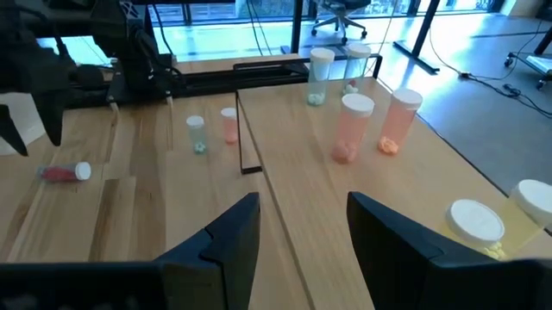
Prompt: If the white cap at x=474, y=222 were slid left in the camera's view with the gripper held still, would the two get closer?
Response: Yes

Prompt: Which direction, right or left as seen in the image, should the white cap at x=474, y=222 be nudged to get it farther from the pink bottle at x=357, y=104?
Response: Right

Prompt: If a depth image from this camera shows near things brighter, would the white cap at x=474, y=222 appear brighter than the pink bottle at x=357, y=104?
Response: Yes

